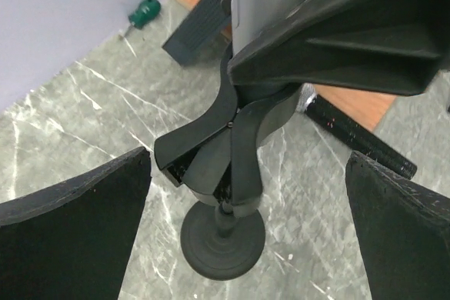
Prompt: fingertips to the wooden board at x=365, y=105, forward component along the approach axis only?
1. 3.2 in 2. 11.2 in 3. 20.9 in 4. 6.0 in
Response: 2

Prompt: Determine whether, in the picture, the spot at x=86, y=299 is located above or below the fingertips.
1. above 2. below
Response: 2

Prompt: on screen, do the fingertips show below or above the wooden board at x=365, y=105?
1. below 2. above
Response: 1

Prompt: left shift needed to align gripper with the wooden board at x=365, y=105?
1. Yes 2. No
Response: 2

